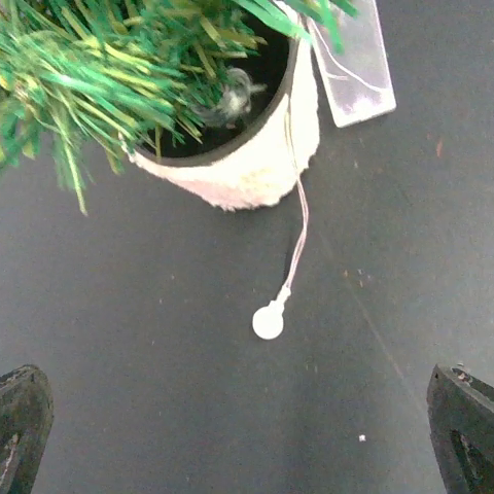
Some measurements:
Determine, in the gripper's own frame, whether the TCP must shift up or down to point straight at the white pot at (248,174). up
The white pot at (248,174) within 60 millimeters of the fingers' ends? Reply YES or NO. NO
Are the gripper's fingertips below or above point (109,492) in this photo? above
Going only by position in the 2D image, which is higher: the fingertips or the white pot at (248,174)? the white pot at (248,174)
